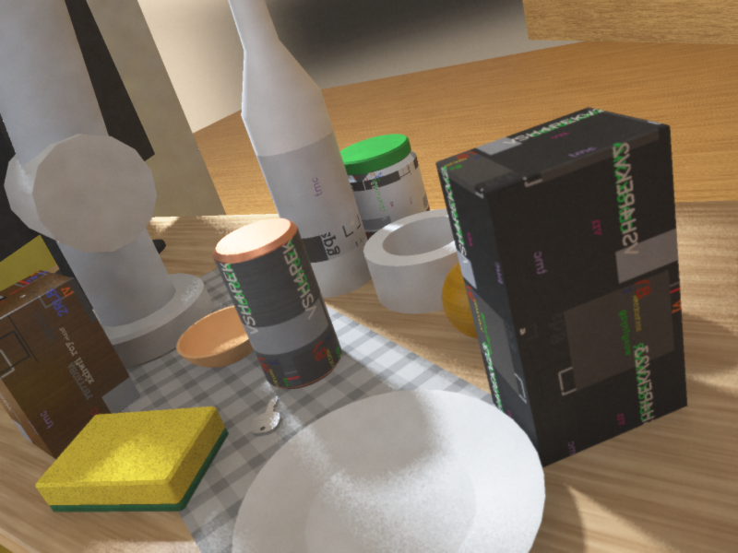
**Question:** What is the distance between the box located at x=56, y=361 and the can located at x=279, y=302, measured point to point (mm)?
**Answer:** 190 millimetres

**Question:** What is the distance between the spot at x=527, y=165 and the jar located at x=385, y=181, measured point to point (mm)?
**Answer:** 328 millimetres

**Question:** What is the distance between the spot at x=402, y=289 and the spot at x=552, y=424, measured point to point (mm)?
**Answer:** 215 millimetres

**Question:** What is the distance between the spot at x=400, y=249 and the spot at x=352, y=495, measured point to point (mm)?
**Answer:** 281 millimetres

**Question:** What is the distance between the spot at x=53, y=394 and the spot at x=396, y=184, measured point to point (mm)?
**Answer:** 356 millimetres

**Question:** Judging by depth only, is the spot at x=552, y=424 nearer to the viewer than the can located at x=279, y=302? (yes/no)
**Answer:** yes

